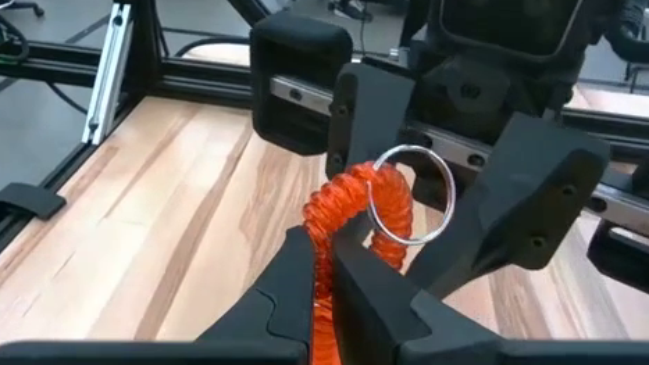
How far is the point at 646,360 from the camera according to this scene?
39 millimetres

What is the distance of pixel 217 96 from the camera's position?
512mm

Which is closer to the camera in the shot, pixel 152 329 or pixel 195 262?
pixel 152 329

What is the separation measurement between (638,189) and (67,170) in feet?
1.368

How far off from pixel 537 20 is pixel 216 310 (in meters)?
0.249

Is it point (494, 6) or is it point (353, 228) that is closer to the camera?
point (353, 228)

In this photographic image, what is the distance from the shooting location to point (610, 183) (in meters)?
0.159

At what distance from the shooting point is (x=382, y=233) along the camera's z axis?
124 millimetres

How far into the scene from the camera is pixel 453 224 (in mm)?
152

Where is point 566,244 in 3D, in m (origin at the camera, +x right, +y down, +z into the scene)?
(0.198, 0.051, 0.394)

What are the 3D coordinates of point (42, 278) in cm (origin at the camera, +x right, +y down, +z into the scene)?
(-20.1, 6.9, 30.2)

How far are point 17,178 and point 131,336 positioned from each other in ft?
5.125

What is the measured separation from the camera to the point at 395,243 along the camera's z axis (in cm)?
12.7

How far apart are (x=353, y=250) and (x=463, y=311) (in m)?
0.263

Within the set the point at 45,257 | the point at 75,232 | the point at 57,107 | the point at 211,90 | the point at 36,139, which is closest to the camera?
the point at 45,257

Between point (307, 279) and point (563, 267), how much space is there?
35.3cm

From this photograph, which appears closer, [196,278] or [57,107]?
[196,278]

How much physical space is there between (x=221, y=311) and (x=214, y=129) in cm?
23.2

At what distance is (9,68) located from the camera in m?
0.516

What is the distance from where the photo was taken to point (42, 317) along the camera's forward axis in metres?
0.279

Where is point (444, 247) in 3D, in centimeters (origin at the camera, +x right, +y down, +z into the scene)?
(3.8, 2.1, 14.9)

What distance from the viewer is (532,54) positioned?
0.166m

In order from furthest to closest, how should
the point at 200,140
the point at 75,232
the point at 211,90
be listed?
the point at 211,90
the point at 200,140
the point at 75,232
